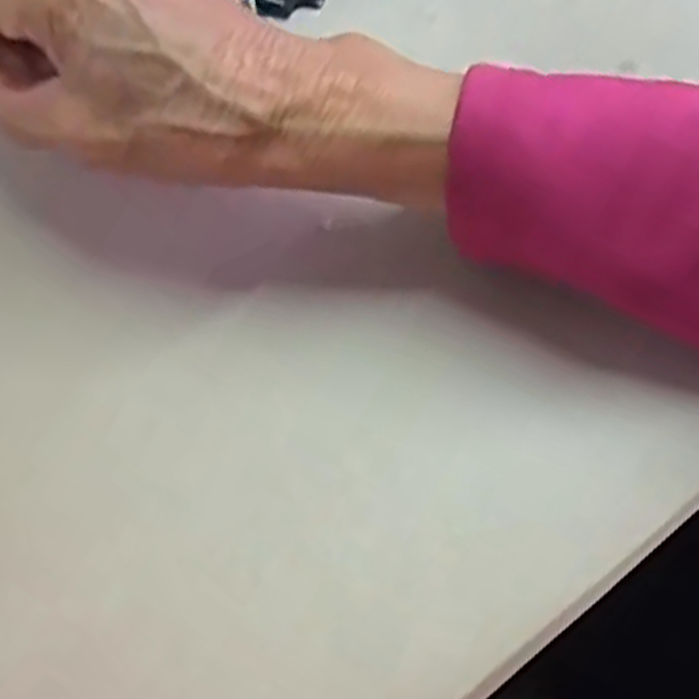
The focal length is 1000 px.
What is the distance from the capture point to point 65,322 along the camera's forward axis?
0.308 meters

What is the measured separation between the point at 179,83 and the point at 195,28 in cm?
1.6

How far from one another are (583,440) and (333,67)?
0.125m

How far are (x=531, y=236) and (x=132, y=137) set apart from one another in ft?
0.363

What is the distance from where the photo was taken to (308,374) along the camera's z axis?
0.931 feet

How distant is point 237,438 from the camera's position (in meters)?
0.280

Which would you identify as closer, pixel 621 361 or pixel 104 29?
pixel 104 29

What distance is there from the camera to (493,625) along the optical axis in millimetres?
269

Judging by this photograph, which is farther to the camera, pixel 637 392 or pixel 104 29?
pixel 637 392

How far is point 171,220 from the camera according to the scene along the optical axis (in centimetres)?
32.2

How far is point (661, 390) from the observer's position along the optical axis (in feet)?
0.972

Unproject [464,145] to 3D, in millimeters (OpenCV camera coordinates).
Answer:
(30, -53, 265)

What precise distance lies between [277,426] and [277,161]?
7.2 cm

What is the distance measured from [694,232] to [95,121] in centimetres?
16.0

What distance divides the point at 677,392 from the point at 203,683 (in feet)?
0.520

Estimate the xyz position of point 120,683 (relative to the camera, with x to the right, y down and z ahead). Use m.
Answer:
(-0.059, 0.086, 0.250)

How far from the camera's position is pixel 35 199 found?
0.328 m

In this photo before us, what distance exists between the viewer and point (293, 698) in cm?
25.5

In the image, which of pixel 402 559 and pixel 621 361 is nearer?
pixel 402 559

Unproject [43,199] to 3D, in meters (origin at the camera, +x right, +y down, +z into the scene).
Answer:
(-0.100, -0.049, 0.327)

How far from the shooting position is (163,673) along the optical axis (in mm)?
252
